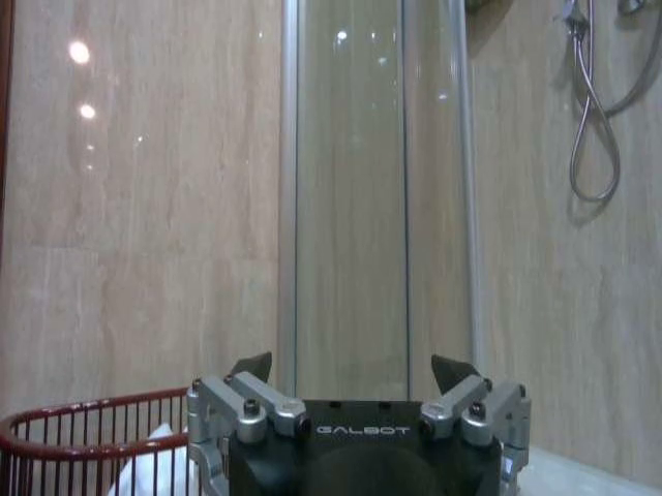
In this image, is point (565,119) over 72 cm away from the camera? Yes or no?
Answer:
yes
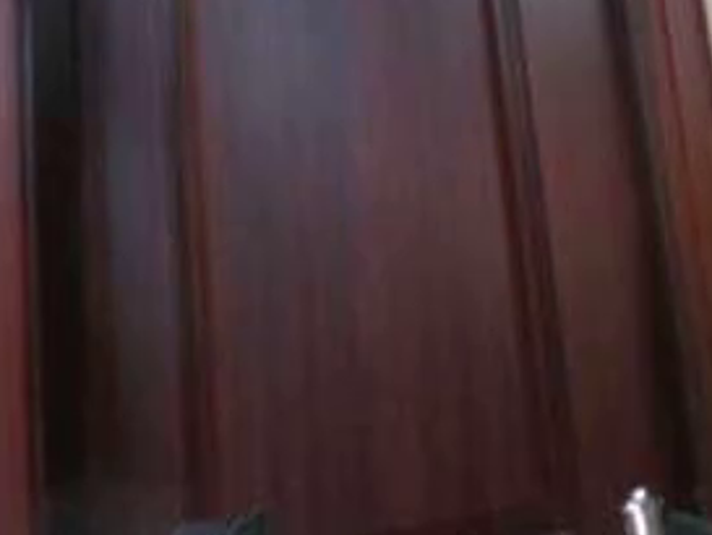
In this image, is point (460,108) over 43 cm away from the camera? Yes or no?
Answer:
yes
